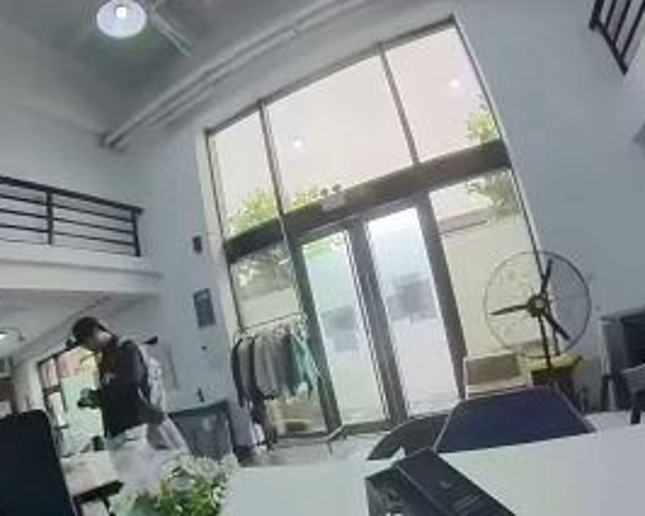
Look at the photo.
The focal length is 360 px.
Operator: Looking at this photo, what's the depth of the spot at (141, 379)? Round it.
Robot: Approx. 2.2 m.
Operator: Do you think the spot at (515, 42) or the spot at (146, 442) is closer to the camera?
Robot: The spot at (146, 442).
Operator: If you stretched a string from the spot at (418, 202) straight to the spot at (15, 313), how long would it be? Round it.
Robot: Approx. 5.6 m.
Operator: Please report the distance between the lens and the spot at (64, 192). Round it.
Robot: Approx. 4.3 m.
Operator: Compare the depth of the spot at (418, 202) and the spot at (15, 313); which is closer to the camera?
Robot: The spot at (418, 202).
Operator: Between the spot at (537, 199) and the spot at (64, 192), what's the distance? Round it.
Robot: Approx. 5.3 m.
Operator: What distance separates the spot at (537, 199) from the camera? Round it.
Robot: Approx. 3.1 m.
